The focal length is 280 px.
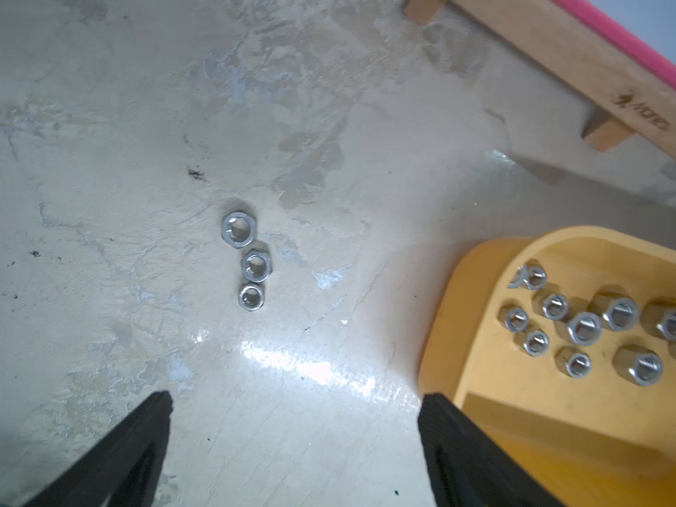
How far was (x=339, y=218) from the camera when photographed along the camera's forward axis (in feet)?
0.696

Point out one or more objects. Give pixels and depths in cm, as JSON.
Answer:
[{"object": "desktop", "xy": [83, 132], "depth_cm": 17.6}]

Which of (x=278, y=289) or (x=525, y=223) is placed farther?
(x=525, y=223)

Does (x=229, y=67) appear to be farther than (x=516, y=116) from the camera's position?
No

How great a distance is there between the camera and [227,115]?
191 mm

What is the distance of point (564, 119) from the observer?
23.0cm

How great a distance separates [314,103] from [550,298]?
219mm

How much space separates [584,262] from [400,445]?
0.625 ft

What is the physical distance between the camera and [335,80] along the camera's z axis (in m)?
0.201

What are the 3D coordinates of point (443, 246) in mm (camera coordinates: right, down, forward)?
(78, -6, 227)

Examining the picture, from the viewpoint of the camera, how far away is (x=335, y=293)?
0.218m

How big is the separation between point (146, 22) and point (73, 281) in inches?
7.14

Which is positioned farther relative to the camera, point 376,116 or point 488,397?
point 488,397

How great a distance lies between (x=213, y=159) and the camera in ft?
0.632

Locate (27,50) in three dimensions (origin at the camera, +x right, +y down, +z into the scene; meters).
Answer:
(-0.213, -0.132, 0.164)

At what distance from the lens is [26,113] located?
16.8 centimetres

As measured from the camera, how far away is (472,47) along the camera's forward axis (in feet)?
0.701

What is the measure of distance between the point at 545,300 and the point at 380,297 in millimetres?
120
